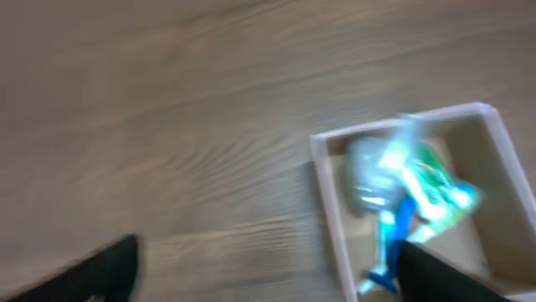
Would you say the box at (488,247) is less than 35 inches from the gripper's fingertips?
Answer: yep
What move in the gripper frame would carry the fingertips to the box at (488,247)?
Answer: 10.5 inches right, then 6.9 inches down, then 6.7 inches forward
